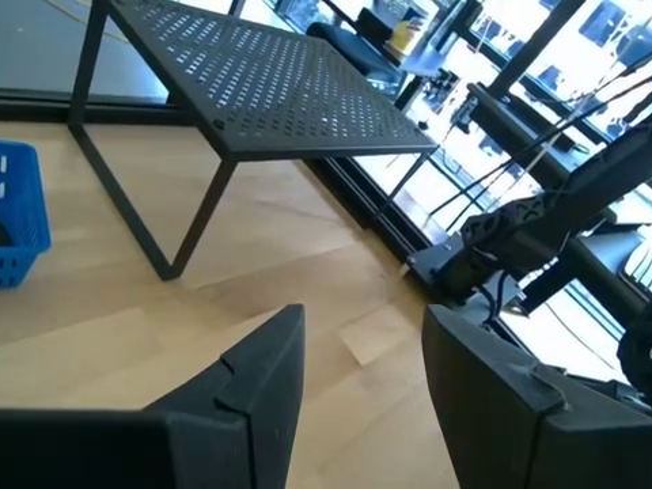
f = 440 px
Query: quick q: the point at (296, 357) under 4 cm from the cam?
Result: no
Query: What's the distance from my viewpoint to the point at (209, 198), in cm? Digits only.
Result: 33.8
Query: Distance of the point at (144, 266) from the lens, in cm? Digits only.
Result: 39.3
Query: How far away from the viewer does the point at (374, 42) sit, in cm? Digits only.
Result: 188.3
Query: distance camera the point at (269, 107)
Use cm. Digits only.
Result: 38.6
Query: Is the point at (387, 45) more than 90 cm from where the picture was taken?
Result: yes
